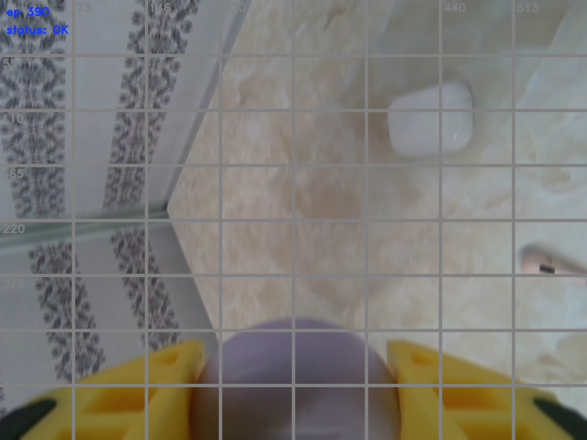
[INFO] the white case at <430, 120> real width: 5.7 cm
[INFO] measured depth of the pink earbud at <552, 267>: 20.7 cm
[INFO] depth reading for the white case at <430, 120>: 24.0 cm
